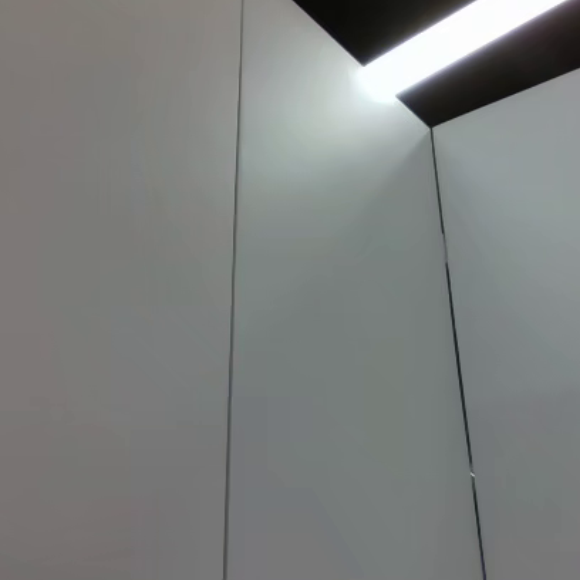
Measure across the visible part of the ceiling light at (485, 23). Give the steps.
Actual span ≈ 12.3 cm
Edge pixels: (474, 3), (494, 39)
Apparent span = √((494 - 474)² + (39 - 3)²) = 41 px
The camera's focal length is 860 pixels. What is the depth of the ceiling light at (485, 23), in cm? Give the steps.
Depth = focal length · actual span / apparent span = 860 · 12.3 / 41 = 258.0 cm
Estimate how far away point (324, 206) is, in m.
0.905
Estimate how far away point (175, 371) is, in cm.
65.3
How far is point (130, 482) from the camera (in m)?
0.586
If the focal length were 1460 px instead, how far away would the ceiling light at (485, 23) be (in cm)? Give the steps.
Depth = focal length · actual span / apparent span = 1460 · 12.3 / 41 = 438.0 cm
